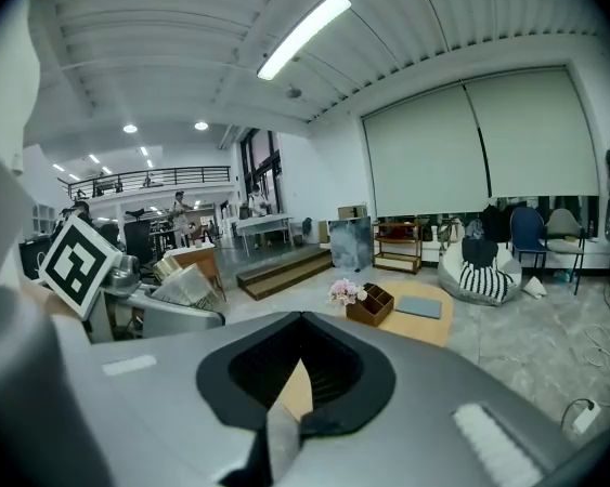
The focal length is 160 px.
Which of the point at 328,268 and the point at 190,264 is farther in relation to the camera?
the point at 328,268

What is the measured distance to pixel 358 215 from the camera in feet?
8.44

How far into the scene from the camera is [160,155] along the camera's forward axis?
4612mm

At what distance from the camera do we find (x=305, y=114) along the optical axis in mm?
2482

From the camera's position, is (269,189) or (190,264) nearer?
(190,264)

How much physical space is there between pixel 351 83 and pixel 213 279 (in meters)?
3.44

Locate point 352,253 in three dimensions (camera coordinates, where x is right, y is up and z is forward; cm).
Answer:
(68.8, -15.2, 231.4)

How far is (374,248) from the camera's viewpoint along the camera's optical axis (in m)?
2.47

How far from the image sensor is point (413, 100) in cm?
156.3

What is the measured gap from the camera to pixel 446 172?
1.60 m

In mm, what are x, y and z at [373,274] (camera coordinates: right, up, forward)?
(939, -433, 2158)

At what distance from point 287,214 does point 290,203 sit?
1.957ft

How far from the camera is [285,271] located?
247.2cm

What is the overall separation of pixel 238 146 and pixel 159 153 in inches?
128.57

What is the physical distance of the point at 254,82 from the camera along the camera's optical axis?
1.52 m

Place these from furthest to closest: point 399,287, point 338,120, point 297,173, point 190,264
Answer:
point 297,173
point 338,120
point 190,264
point 399,287

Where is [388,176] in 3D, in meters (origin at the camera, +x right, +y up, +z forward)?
(1.291, 1.011, 2.243)

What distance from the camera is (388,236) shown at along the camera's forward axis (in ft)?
7.60

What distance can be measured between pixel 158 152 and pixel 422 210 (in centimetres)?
837.7

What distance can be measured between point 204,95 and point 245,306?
2.86m

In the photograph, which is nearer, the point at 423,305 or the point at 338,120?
the point at 423,305

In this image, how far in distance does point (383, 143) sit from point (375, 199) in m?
0.91

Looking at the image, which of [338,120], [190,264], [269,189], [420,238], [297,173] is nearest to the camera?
[190,264]
